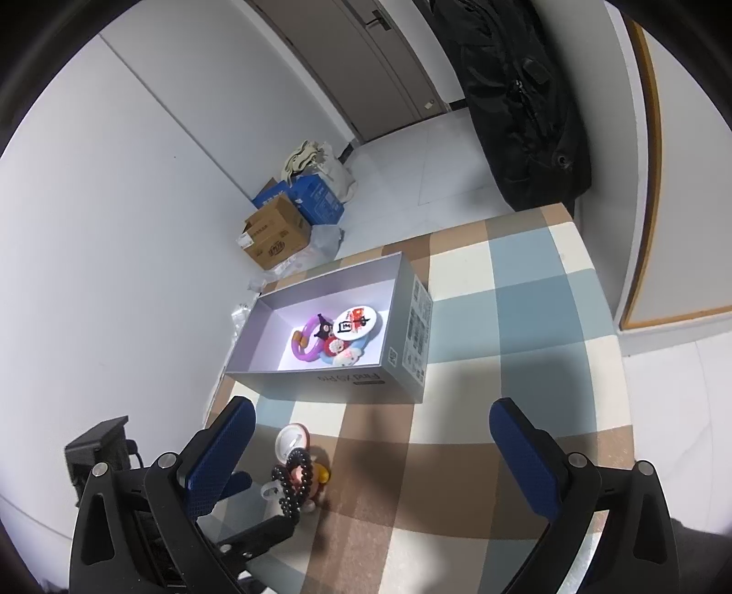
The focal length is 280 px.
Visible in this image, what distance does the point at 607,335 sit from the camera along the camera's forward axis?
144 millimetres

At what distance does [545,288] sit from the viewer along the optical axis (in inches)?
7.60

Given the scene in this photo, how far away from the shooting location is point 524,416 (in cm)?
8.6

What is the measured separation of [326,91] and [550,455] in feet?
8.79

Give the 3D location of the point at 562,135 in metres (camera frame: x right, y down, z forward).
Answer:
(0.252, -0.243, 0.255)

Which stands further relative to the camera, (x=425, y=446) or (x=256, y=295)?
(x=256, y=295)

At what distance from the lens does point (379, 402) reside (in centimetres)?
21.4

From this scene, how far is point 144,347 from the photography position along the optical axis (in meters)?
0.78

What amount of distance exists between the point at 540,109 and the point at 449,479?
41.4 cm

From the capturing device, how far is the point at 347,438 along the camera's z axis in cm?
21.2

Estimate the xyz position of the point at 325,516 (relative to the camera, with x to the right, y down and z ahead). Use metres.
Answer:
(-0.037, 0.153, 0.176)

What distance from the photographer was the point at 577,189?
323 mm

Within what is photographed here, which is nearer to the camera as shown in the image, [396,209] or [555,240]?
[555,240]

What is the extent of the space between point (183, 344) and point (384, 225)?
3.248ft

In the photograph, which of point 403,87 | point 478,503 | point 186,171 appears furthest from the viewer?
point 403,87

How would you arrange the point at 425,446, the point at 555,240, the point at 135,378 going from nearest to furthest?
the point at 425,446 < the point at 555,240 < the point at 135,378

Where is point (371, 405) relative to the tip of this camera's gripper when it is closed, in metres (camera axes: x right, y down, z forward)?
(-0.003, 0.034, 0.090)

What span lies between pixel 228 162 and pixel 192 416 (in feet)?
4.00

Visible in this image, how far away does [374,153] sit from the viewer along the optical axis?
191.8 centimetres

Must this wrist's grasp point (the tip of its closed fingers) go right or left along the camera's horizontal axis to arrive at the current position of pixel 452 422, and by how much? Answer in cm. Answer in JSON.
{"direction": "right", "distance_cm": 5.2}

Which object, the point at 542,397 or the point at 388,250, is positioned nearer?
the point at 542,397

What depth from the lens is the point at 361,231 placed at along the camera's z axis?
1.27 meters

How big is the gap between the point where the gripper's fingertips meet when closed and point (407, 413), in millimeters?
82

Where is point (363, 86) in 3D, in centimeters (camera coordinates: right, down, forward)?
(-8.2, -192.7, 176.0)

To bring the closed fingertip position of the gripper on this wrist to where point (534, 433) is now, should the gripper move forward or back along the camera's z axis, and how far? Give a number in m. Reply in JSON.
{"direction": "back", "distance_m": 0.053}

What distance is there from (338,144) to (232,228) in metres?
1.47

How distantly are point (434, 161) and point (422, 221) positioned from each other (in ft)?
1.84
